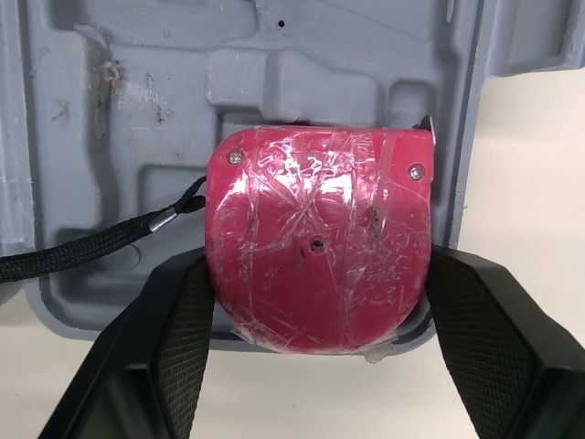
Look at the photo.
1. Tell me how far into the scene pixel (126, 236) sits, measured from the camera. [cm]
~9.6 centimeters
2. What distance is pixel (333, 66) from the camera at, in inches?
~3.8 inches
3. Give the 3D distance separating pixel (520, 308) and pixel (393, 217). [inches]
~1.3 inches
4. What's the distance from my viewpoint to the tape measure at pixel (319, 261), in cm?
~8.6 centimeters
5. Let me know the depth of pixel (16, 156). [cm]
~9.1 centimeters
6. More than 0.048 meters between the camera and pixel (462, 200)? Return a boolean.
true
